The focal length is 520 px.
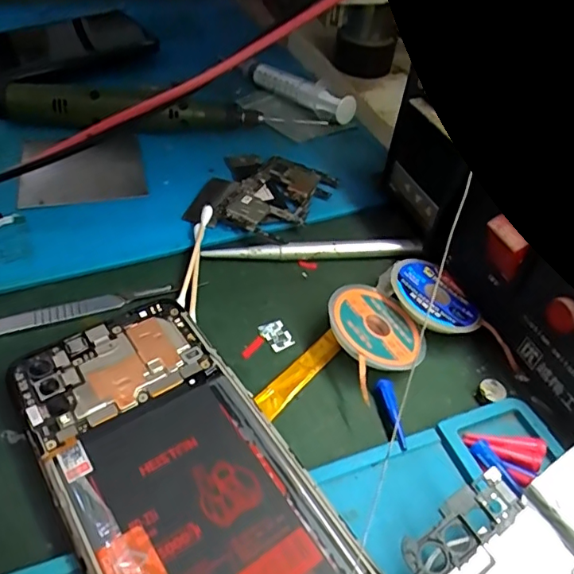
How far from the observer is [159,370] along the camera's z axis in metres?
0.202

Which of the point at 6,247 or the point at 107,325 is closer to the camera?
the point at 107,325

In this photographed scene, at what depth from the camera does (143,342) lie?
21.0cm

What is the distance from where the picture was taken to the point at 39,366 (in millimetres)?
198

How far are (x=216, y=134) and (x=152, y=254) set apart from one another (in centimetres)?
10.5

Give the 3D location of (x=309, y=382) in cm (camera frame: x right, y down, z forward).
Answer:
(0.9, 4.0, 21.7)

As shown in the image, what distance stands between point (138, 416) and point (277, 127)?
8.32 inches

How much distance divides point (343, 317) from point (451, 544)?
0.307 ft

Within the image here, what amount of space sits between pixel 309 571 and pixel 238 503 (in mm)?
30

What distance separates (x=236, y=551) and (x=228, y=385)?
0.059 metres

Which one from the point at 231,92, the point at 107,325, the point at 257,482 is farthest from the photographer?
the point at 231,92

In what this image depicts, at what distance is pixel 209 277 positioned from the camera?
25.2 centimetres

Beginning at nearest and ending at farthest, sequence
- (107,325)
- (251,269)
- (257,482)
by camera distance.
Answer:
(257,482), (107,325), (251,269)

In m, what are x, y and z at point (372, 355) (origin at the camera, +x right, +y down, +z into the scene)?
(0.034, 0.028, 0.211)

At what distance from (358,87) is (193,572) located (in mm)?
315

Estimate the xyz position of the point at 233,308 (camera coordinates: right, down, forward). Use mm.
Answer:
(-25, 10, 239)

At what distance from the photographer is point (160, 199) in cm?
28.7

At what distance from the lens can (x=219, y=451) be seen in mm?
180

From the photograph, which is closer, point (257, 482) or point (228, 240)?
point (257, 482)

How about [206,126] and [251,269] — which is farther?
[206,126]

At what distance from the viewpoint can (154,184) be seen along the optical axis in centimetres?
29.6

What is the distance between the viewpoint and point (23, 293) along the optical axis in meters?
0.235

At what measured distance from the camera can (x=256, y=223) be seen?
26.8 centimetres
